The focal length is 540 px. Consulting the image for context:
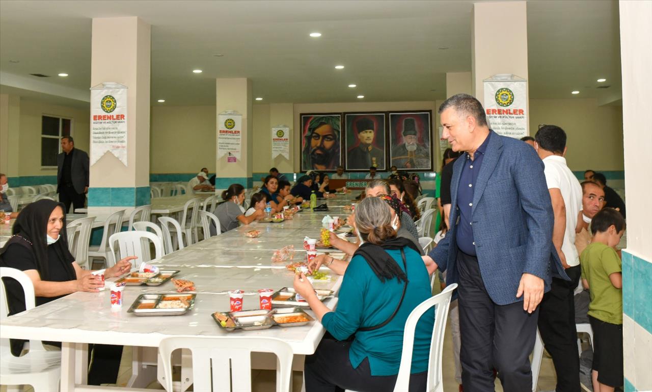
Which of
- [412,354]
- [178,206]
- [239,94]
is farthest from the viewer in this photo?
[239,94]

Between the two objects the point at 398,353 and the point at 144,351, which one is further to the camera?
the point at 144,351

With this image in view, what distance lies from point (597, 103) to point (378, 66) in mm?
7144

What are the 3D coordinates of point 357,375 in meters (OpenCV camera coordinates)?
(0.12, 0.69, 2.08)

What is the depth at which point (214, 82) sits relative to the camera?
10.8 metres

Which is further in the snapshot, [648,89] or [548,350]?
[548,350]

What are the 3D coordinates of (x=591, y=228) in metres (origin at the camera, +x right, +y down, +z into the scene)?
(1.50, 0.18, 3.04)

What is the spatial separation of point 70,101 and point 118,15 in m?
6.80

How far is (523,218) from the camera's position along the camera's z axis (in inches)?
85.8

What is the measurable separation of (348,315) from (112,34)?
18.7 feet

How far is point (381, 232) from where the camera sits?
2211mm

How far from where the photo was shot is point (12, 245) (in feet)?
8.39

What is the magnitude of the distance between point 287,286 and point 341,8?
13.9 ft

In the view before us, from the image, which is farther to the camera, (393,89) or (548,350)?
(393,89)

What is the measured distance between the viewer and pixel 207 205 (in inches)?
335

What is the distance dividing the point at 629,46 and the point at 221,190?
8835mm

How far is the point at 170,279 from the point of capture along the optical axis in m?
2.69

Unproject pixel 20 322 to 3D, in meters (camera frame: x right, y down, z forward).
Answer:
(-1.10, 0.45, 1.94)

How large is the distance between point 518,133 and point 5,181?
6.16 m

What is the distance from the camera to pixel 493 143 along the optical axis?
2.20 m

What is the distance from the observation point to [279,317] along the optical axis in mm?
1949

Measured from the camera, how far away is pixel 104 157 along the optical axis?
21.6ft

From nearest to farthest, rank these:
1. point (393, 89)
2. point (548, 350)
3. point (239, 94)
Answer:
point (548, 350)
point (239, 94)
point (393, 89)
